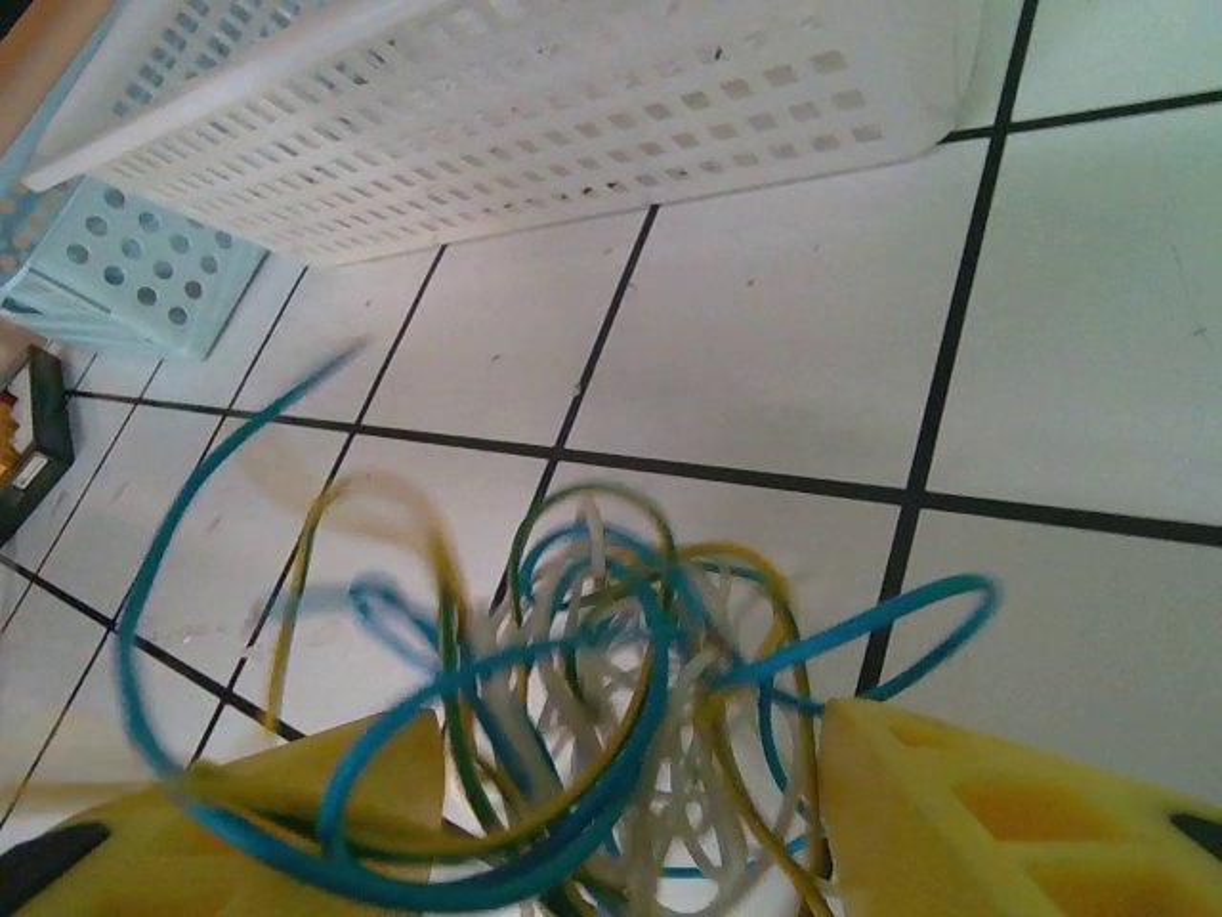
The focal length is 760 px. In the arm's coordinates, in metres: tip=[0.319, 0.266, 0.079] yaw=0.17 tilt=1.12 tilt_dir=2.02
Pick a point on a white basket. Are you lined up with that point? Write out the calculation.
White basket: at (388, 125)
Spot straight below the gripper: (797, 813)
Offset right in the picture: about -0.062 m
Offset up in the picture: about 0.168 m
Picture right, in the arm's axes = (cos(yaw), sin(yaw)) = (cos(0.17), sin(0.17)) = (0.986, 0.169)
Picture up, in the arm's axes = (-sin(yaw), cos(yaw)) = (-0.169, 0.986)
Move = offset right * picture right + offset up * picture up = -0.062 * (0.986, 0.169) + 0.168 * (-0.169, 0.986) = (-0.090, 0.155) m
New position = tip + move = (0.319, 0.266) + (-0.090, 0.155) = (0.229, 0.421) m
Distance to move = sqrt((-0.090)^2 + 0.155^2) = 0.179 m
Lined up (within 0.02 m)? 0.179 >= 0.02, so no
